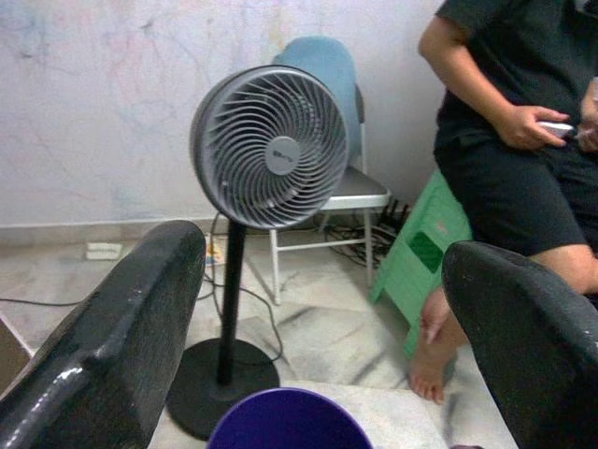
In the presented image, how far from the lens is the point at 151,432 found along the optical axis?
0.074 meters

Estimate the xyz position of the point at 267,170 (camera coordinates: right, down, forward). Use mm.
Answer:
(-51, -84, 604)

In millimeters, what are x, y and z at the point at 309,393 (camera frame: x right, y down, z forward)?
(18, 295, 659)

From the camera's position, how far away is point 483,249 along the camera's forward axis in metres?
0.091

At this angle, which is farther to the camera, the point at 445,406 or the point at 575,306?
the point at 445,406

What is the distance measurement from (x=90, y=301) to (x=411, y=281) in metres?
1.186

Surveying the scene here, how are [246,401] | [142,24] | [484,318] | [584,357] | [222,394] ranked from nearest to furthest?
[584,357] < [484,318] < [246,401] < [222,394] < [142,24]

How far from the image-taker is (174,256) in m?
0.077

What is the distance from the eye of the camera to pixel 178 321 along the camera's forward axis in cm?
8.2

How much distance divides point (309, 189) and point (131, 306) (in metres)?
0.599

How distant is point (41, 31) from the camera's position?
100.2cm

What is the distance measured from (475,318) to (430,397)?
1095 millimetres

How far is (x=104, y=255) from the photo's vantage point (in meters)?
1.254

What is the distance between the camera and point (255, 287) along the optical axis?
127.9 cm

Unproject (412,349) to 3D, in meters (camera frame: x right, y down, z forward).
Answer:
(0.337, 0.374, 1.126)

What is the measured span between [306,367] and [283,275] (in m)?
0.390

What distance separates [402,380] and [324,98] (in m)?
0.840

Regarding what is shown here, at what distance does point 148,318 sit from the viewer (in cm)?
6.4

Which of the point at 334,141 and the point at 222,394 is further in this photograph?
the point at 222,394

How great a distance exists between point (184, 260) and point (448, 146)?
100.6 cm

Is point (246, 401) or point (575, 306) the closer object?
point (575, 306)

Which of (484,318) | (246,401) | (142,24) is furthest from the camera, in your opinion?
(142,24)

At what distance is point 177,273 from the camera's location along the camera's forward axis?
7.7cm
